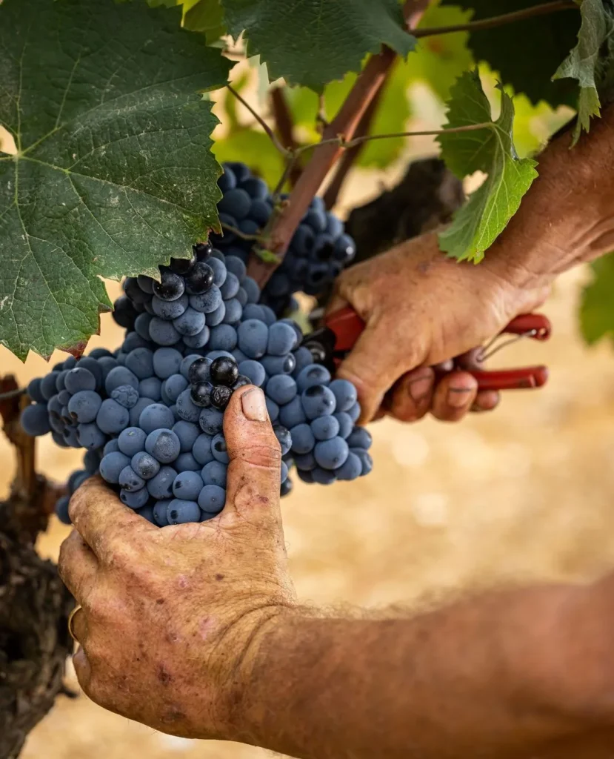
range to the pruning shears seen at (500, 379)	69.4 centimeters
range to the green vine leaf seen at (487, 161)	67.2 centimeters
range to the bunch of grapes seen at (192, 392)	57.1 centimeters
